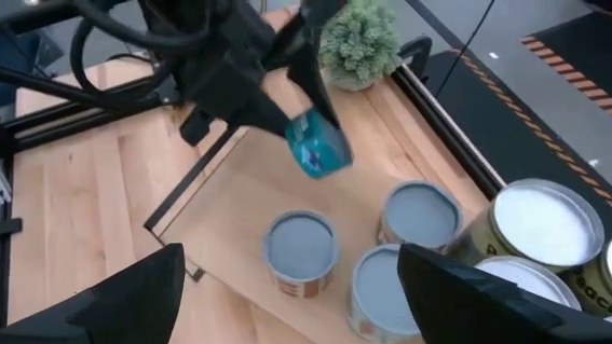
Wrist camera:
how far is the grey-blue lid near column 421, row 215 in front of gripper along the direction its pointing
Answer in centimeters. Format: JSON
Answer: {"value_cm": 18}
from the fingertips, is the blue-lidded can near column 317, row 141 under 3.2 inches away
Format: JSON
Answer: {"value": false}
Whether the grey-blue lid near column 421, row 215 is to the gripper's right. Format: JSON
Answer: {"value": true}
